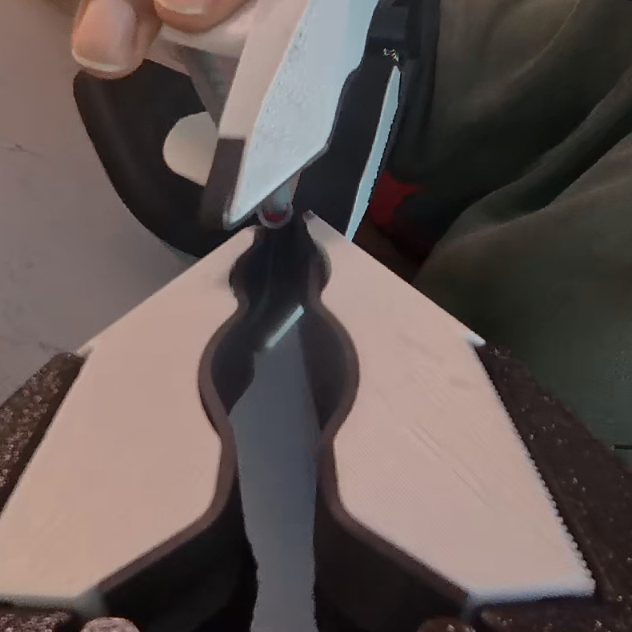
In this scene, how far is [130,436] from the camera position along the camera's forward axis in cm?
8.1

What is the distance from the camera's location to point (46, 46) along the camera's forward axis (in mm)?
312

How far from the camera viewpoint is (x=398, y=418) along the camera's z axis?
0.085 meters

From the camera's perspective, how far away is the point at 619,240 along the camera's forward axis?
276 mm

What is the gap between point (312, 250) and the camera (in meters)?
0.121

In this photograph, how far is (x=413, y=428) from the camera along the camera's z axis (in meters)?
0.084

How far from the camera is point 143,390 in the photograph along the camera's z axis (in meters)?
0.088

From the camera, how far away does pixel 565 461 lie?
81 mm

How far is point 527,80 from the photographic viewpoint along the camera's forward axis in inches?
13.54
